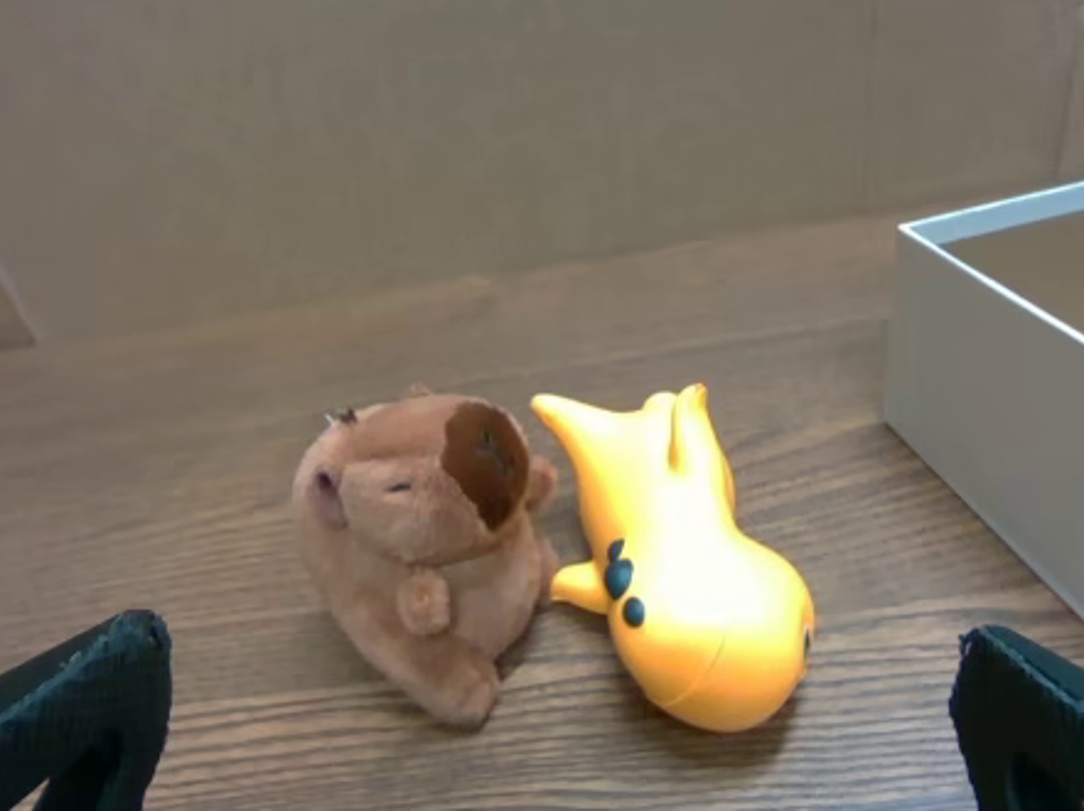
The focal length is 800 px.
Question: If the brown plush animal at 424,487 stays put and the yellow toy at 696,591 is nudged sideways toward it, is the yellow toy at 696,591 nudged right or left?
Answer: left

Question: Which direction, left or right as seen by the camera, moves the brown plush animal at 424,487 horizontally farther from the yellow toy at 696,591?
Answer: left

